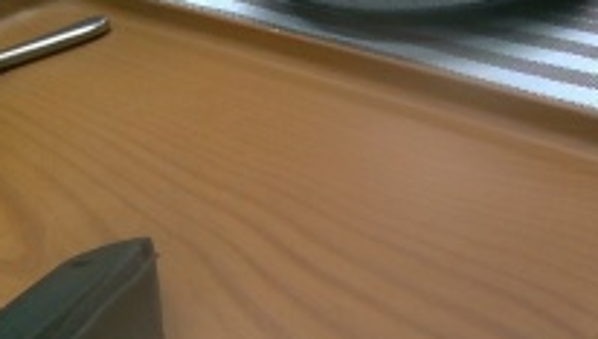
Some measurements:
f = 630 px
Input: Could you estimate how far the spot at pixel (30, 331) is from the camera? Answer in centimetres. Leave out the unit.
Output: 6.9
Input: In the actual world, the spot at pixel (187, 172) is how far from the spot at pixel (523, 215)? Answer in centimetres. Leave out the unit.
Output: 12.1
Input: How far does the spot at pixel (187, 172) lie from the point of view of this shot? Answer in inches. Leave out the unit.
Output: 9.4
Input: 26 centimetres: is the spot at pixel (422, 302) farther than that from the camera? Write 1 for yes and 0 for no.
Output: 0
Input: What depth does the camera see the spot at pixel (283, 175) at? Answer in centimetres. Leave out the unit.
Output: 22.6
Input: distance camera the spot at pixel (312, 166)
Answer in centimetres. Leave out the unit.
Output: 22.6
